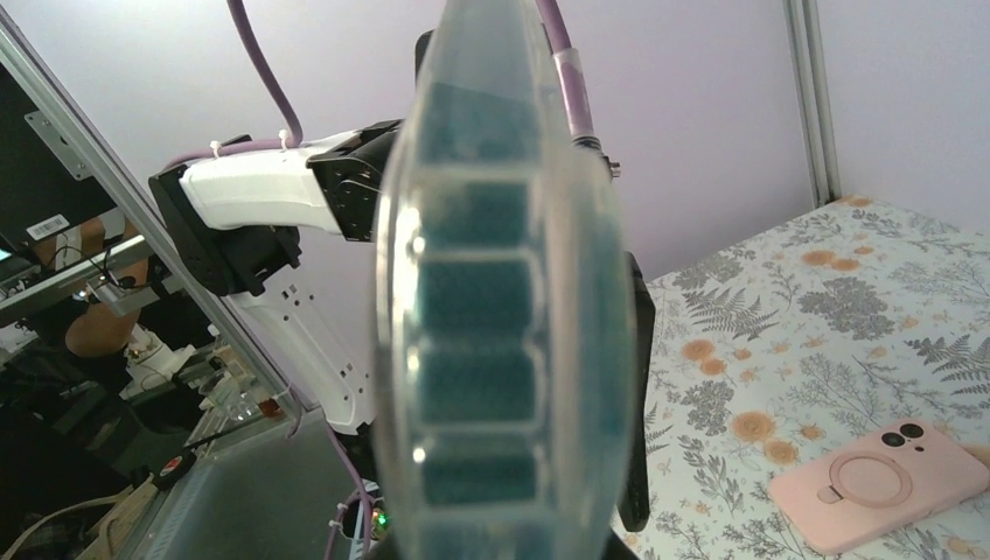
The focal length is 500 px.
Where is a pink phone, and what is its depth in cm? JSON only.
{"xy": [901, 473], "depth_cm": 41.7}
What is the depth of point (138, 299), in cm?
91.9
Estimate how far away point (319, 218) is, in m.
0.342
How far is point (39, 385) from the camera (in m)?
2.905
